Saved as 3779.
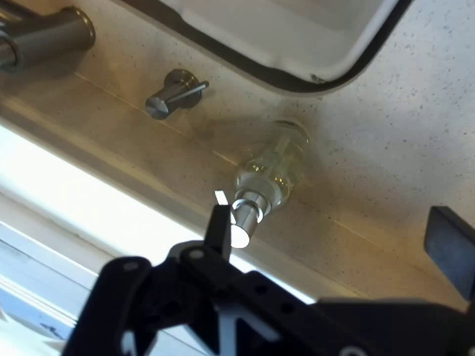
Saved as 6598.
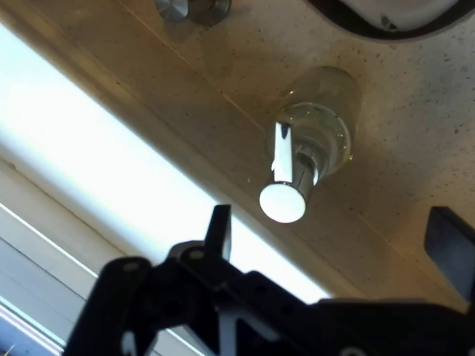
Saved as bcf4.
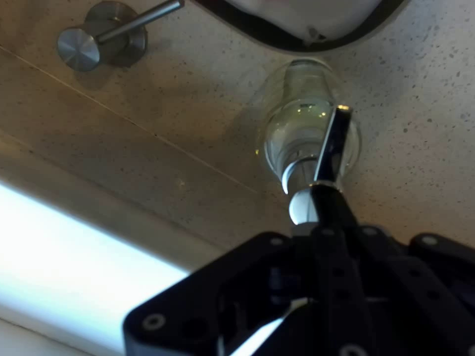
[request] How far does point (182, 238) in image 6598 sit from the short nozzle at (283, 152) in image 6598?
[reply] 12.9 centimeters.
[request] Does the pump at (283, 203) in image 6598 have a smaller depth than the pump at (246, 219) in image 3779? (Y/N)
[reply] Y.
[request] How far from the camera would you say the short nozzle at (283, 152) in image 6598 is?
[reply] 19.6 centimeters.
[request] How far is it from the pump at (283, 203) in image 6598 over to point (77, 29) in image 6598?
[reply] 24.7 centimeters.
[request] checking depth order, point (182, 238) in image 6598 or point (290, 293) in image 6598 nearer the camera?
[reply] Point (290, 293) in image 6598.
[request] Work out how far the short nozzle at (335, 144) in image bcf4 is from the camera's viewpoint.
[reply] 16.0 centimeters.
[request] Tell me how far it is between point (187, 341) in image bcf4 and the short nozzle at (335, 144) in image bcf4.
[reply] 10.6 centimeters.
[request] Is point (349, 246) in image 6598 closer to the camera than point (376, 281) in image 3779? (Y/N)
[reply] Y.
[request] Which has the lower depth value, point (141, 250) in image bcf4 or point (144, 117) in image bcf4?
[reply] Point (141, 250) in image bcf4.
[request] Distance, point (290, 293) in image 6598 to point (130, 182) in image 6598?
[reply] 20.8 centimeters.
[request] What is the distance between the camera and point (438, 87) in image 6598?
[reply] 32.5 centimeters.
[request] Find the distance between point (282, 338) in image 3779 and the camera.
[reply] 7.6 centimeters.
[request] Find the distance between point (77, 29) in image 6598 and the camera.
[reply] 32.4 centimeters.
